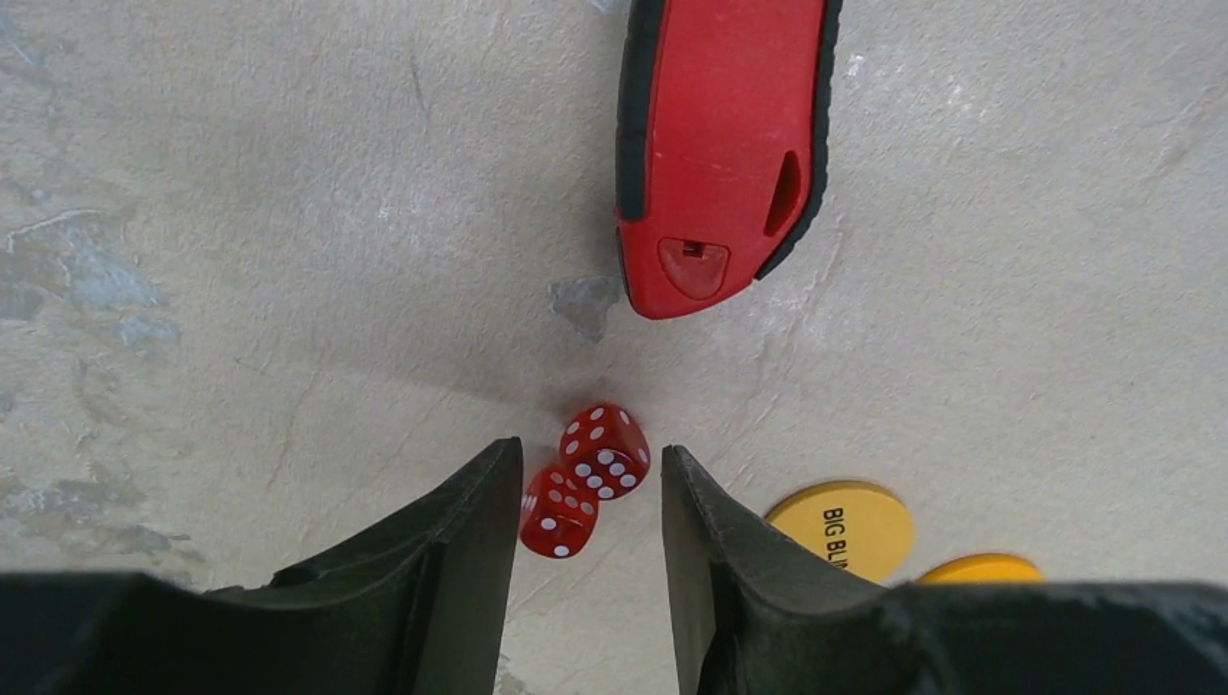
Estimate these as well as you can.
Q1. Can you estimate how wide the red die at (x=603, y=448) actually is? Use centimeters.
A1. Probably around 2.1 cm.

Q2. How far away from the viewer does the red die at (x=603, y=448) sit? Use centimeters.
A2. Somewhere near 15.6 cm.

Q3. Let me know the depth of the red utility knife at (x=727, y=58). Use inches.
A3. 4.1 in.

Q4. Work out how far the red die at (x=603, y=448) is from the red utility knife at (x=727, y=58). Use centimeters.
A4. That's roughly 9.2 cm.

